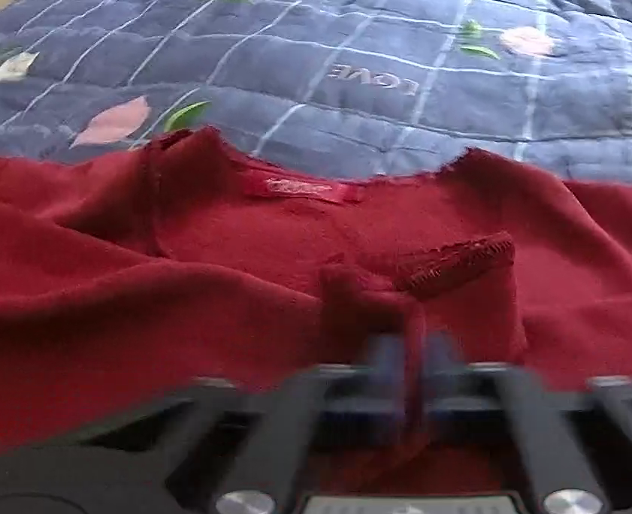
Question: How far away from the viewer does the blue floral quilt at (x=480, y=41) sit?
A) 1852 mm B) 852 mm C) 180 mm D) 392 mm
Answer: D)

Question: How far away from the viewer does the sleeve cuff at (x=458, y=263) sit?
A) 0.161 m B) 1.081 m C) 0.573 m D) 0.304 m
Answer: A)

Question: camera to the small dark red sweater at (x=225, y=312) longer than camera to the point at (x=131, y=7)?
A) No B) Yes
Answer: A)

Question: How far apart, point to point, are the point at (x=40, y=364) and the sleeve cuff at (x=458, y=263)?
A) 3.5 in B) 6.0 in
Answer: B)

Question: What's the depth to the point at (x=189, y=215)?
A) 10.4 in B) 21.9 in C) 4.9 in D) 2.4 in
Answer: A)

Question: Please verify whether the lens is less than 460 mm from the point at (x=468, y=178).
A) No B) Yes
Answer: B)

